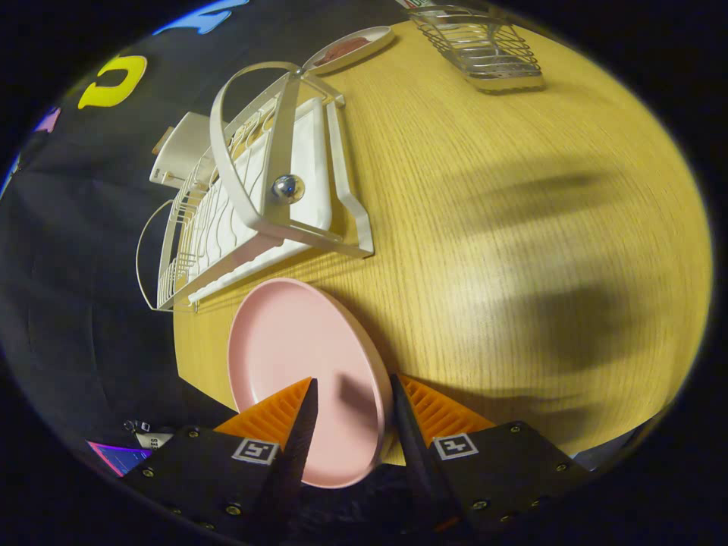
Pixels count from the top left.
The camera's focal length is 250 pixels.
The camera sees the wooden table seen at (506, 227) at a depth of 12.6 centimeters.
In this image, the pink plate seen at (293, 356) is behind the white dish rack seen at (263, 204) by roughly 8.4 centimeters.
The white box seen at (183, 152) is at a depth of 34.8 centimeters.
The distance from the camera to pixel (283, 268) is 23.9 centimeters.
